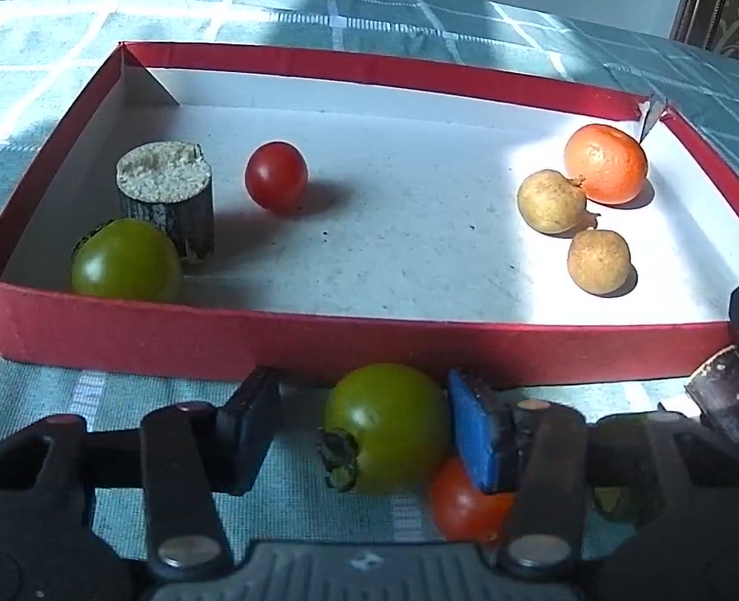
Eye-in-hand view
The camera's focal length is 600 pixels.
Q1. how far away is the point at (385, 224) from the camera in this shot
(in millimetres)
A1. Roughly 244 mm.

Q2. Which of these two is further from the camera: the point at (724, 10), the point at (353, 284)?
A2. The point at (724, 10).

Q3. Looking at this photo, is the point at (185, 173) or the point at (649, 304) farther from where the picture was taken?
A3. The point at (649, 304).

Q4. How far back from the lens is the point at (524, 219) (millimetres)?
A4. Roughly 257 mm.

